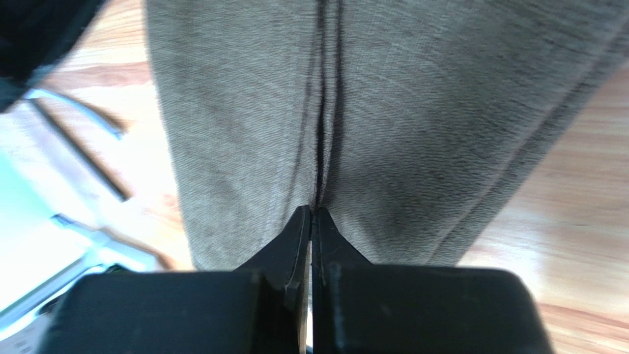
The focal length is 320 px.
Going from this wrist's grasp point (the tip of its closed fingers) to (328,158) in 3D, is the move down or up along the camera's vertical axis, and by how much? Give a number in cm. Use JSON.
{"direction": "up", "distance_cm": 2.5}

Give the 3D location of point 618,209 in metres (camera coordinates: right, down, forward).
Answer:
(0.091, 0.010, 0.093)

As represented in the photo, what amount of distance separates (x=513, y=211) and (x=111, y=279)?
121mm

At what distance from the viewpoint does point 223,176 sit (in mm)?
184

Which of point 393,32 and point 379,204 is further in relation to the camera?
point 379,204

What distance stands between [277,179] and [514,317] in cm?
13.7

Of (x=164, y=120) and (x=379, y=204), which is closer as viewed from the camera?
(x=379, y=204)

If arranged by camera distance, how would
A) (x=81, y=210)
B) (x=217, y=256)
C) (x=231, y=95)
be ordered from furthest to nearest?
1. (x=81, y=210)
2. (x=217, y=256)
3. (x=231, y=95)

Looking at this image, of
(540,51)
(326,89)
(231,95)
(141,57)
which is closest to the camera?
(540,51)

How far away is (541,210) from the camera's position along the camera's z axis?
10.6 cm

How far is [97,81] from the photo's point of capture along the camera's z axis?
22.0 cm

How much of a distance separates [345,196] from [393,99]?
51 millimetres

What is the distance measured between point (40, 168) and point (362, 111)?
57.1 cm

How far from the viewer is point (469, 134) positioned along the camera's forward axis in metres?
0.101

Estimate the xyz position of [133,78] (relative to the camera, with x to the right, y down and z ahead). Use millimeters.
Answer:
(-109, -60, 193)

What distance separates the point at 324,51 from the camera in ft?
0.364

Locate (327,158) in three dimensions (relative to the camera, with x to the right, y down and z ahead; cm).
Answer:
(0.7, -0.8, 13.6)

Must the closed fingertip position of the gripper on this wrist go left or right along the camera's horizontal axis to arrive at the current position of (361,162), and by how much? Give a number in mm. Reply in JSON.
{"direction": "right", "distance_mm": 21}

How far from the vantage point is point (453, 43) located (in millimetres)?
90

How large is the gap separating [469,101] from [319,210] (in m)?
0.072

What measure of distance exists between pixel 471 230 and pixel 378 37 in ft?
0.262

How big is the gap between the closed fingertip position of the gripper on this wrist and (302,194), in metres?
0.010

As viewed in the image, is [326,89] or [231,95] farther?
[231,95]

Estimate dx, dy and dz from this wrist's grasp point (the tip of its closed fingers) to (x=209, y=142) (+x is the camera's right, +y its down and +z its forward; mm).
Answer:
(-55, -36, 26)

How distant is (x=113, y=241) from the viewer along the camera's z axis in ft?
1.592

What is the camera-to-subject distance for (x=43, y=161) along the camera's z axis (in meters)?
0.445

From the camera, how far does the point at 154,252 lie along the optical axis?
41.5 centimetres
